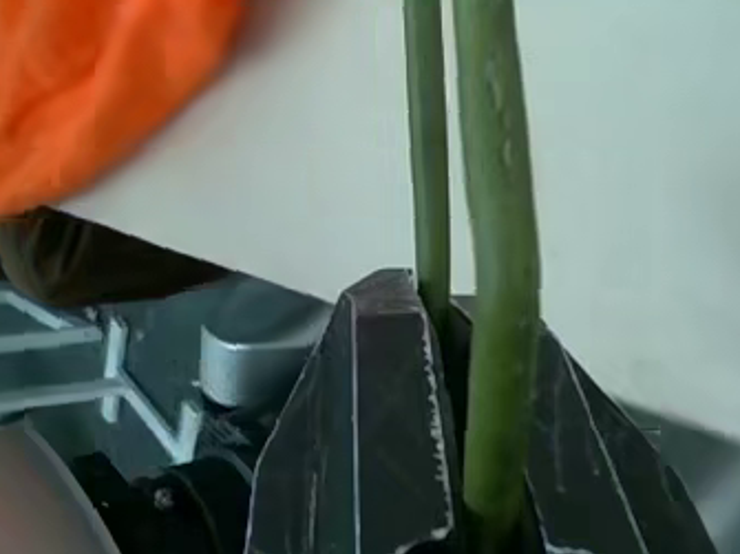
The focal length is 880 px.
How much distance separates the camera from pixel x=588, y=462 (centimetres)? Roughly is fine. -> About 6 centimetres
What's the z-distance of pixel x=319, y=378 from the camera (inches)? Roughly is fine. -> About 3 inches
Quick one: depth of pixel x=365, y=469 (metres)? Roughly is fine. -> About 0.06 metres
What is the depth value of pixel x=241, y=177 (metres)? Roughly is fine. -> About 0.25 metres
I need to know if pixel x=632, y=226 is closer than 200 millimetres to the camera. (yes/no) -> Yes
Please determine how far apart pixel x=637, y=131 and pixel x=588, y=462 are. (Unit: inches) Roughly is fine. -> About 4 inches
